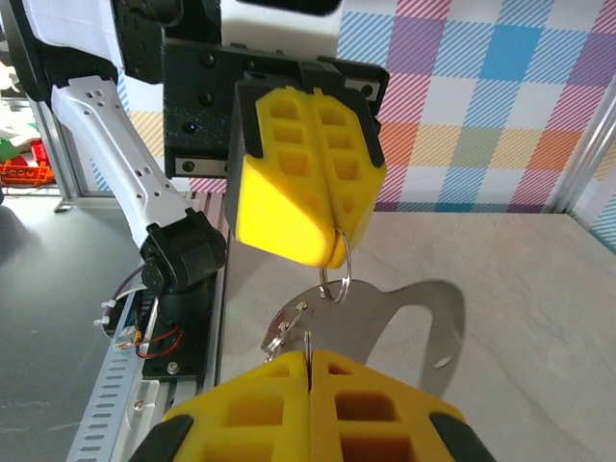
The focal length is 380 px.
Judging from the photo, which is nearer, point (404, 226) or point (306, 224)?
point (306, 224)

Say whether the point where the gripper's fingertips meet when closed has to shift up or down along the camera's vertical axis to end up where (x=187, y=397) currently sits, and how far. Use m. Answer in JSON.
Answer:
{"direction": "down", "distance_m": 0.146}

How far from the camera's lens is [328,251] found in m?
0.114

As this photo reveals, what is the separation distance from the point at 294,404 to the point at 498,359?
507 millimetres

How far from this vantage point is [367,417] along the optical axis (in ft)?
0.239

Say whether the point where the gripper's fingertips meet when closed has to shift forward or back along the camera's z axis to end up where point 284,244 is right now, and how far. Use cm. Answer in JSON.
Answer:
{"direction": "forward", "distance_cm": 2.9}

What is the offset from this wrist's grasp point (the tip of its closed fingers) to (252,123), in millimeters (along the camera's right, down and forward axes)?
(-18, -71, 32)

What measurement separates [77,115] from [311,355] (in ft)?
1.399

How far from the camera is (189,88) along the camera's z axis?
0.150 meters

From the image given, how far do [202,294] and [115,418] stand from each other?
0.509 feet

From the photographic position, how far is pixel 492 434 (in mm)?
405

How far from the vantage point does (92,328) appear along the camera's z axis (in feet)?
1.556

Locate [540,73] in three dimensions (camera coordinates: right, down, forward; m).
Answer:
(0.431, -0.289, 0.681)

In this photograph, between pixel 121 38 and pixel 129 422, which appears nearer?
pixel 121 38

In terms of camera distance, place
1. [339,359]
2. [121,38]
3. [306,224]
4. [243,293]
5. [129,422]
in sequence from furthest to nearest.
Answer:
[243,293]
[129,422]
[121,38]
[306,224]
[339,359]

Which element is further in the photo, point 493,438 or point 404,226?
point 404,226

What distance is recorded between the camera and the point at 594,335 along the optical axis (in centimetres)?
53.1

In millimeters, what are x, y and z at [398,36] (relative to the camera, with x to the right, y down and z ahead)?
(157, -323, 618)

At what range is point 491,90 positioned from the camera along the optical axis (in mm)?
691

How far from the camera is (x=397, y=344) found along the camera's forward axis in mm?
494

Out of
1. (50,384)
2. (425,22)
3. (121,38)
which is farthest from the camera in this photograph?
(425,22)

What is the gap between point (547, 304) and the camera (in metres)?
0.575

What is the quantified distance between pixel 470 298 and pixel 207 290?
0.387 m

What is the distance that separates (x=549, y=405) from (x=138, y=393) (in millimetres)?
469

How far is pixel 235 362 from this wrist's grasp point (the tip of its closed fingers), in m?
0.390

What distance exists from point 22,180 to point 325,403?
2.894 ft

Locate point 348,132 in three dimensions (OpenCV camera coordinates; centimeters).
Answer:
(1.6, -3.6, 13.6)
